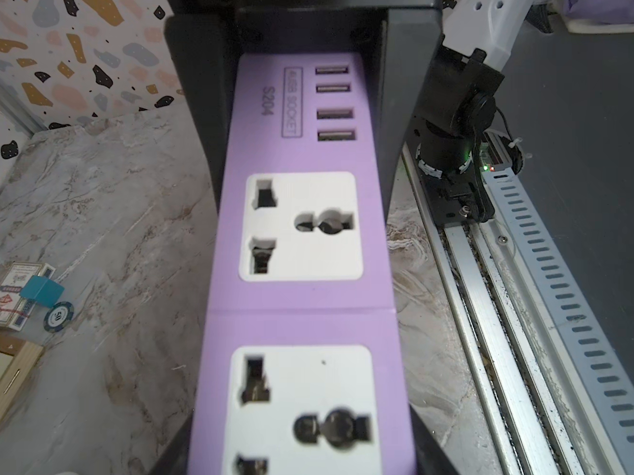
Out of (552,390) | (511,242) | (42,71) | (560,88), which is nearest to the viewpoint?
(552,390)

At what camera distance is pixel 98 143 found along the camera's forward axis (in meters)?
0.604

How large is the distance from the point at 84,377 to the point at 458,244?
18.37 inches

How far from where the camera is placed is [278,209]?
88 mm

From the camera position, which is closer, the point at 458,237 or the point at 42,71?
the point at 458,237

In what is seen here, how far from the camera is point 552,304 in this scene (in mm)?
350

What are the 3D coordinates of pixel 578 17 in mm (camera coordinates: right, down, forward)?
(449, -356, 576)

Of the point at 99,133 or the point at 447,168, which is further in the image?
the point at 99,133

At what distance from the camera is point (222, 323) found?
7.6 centimetres

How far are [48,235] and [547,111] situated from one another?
0.786 m

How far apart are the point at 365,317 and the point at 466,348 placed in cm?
31.3

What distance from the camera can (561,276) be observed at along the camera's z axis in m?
0.364

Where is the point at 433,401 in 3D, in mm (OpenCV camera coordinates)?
(111, 147, 316)

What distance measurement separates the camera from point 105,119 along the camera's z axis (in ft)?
2.116

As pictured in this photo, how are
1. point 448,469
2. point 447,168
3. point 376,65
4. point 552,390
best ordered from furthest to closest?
point 447,168
point 552,390
point 376,65
point 448,469

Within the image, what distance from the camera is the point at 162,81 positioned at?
25.62 inches

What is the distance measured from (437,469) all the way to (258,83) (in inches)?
4.54

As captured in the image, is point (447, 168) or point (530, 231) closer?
point (530, 231)

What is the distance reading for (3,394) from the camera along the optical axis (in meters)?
0.349

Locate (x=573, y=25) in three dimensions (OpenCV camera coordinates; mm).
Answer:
(447, -349, 585)

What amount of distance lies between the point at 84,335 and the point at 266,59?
16.82 inches

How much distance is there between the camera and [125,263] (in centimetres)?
44.6

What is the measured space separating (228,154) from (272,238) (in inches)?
1.26
